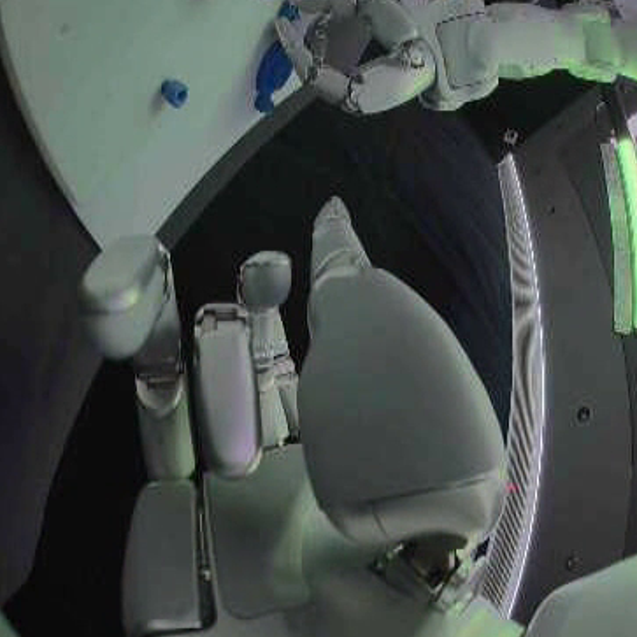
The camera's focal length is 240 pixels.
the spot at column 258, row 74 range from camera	20.3 centimeters
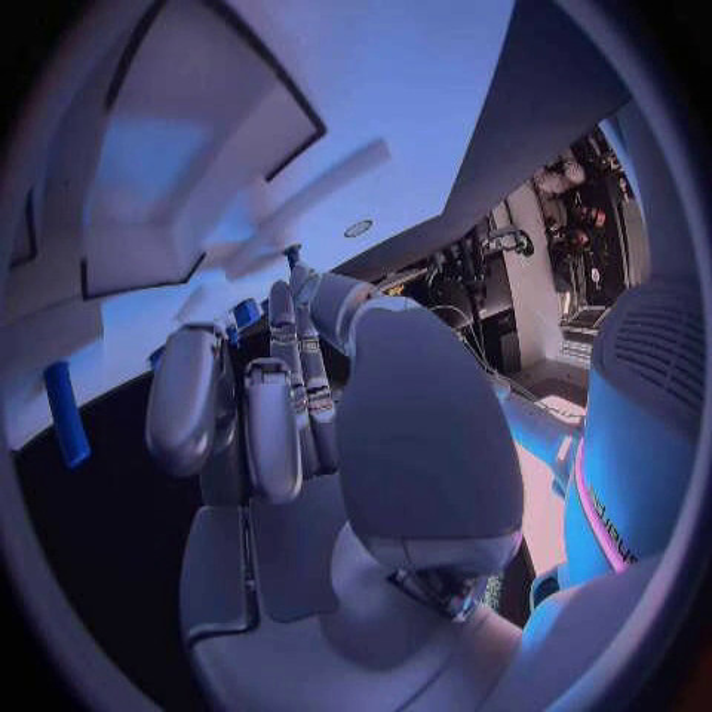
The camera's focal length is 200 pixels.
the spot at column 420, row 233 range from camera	26.7 centimeters
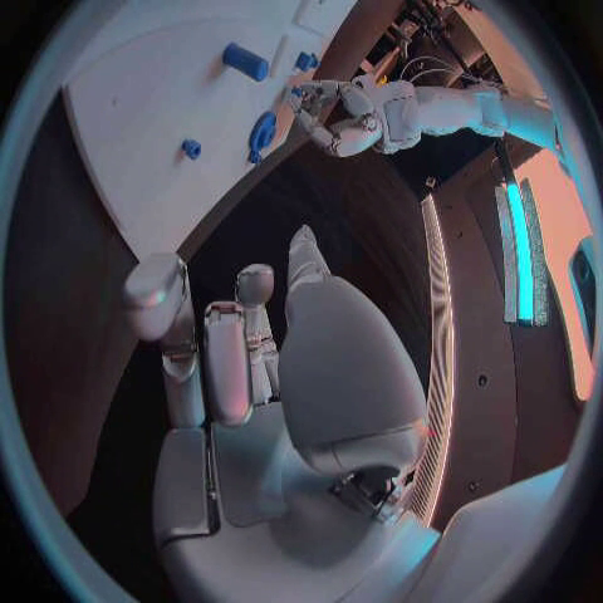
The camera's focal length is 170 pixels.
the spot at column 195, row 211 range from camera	20.7 centimeters
